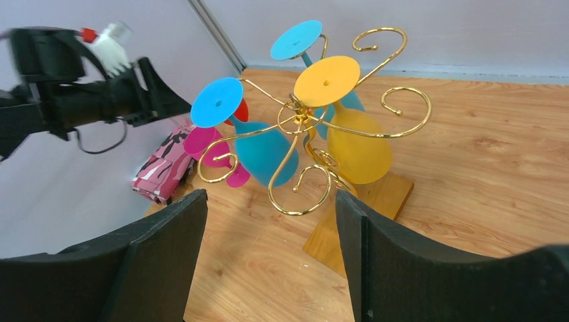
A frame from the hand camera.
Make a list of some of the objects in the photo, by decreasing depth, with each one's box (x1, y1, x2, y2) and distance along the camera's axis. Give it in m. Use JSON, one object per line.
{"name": "pink pouch", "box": [132, 127, 195, 205], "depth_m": 0.784}
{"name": "pink plastic wine glass", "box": [184, 127, 250, 188], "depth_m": 0.656}
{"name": "blue plastic wine glass", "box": [191, 77, 299, 187], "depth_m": 0.406}
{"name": "blue plastic wine glass", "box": [270, 20, 365, 140], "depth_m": 0.375}
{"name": "yellow plastic wine glass", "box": [294, 56, 393, 184], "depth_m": 0.368}

